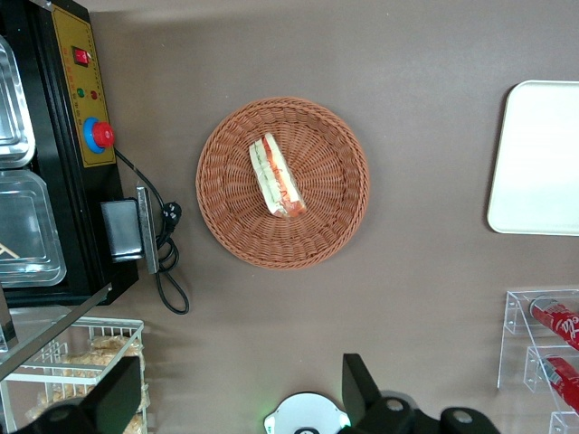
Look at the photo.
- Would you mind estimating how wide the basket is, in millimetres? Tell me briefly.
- Looks like 294 millimetres.
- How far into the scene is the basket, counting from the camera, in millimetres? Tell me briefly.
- Roughly 630 millimetres.
